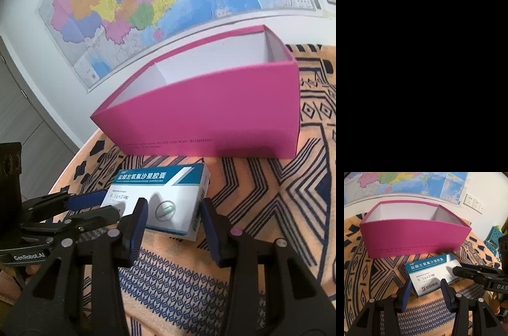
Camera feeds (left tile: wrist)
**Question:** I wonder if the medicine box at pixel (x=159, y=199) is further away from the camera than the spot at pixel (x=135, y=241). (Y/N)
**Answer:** Y

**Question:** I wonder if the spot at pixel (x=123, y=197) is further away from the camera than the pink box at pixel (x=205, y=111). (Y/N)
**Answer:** Y

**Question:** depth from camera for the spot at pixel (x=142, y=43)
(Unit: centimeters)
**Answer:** It's about 35.2 centimeters away.

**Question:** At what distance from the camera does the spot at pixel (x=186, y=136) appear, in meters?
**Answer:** The spot at pixel (x=186, y=136) sits about 0.181 meters away.

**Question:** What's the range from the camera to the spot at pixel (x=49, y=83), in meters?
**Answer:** That's 0.758 meters.

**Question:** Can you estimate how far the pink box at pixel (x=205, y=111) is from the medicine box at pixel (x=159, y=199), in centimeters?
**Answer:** Just about 9.0 centimeters.

